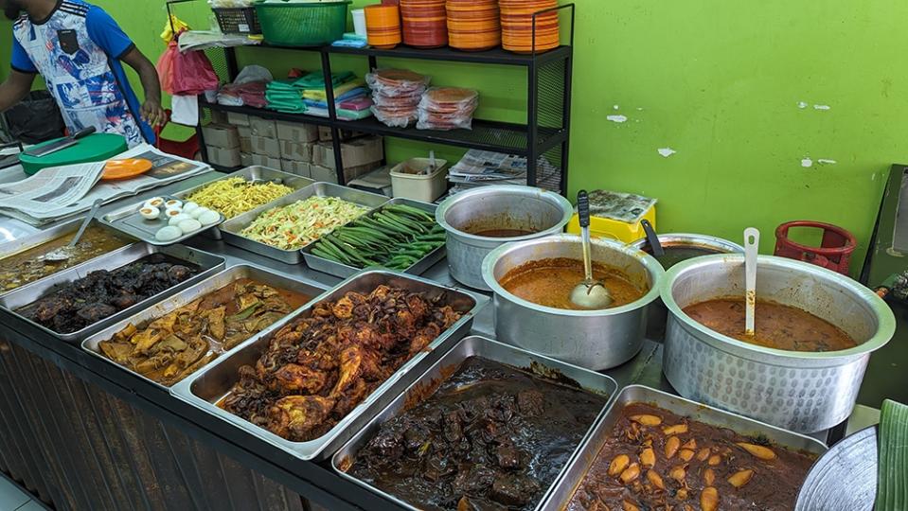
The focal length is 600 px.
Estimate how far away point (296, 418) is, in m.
1.45
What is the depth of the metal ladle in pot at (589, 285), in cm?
167.2
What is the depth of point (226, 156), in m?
5.12
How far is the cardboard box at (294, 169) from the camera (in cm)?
477.0
